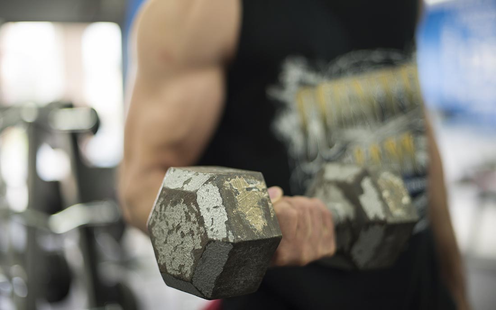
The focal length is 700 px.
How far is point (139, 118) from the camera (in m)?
1.154
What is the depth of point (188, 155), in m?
1.170
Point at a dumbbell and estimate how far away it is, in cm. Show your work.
Position in the image: (246, 229)
Edges: (151, 236), (415, 211)
Size in pixels = √((415 − 151)² + (236 − 211)²) = 265 px
Real size ≈ 31.0 cm
Distance from the camera = focal length × real size ÷ size in pixels = 700 × 31.0 ÷ 265 = 81.9 cm
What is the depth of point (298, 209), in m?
0.889
